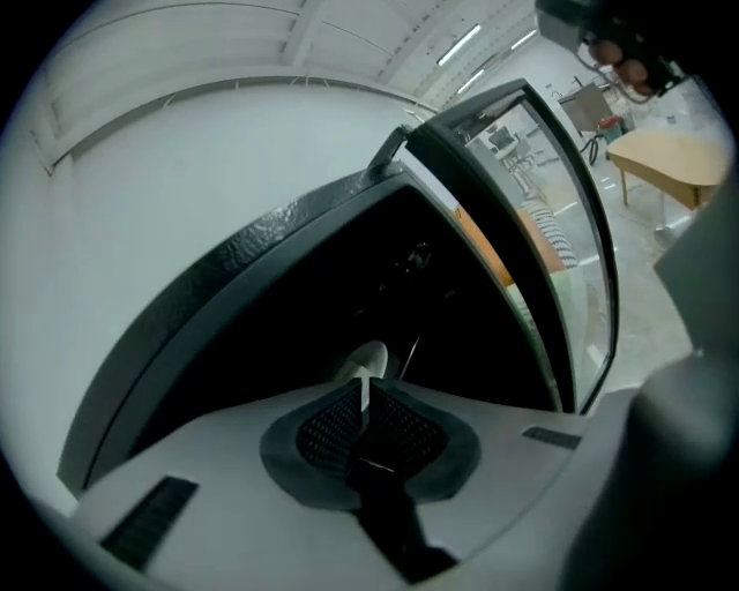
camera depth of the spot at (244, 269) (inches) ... 3
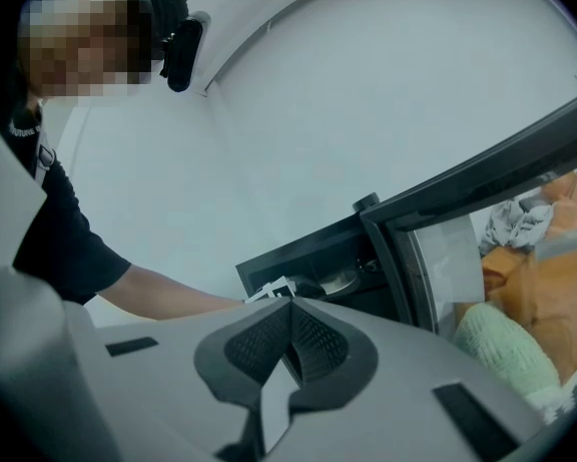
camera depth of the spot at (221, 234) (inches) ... 31
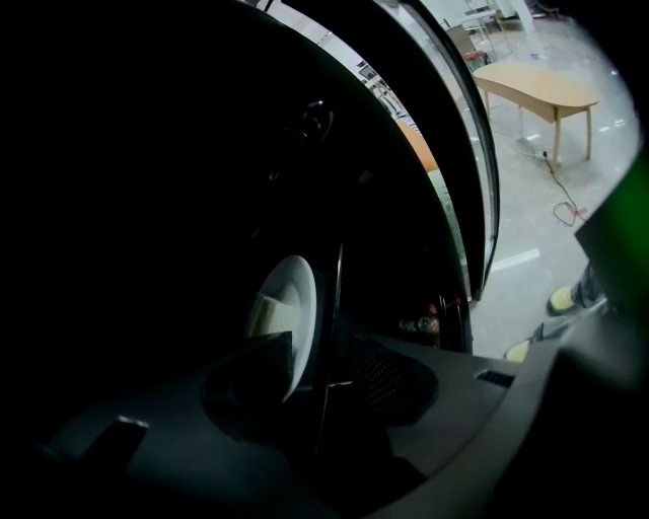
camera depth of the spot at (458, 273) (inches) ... 14
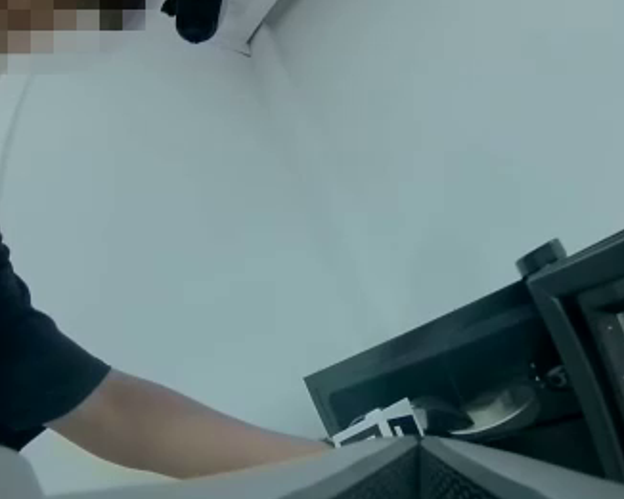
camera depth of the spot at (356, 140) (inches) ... 39
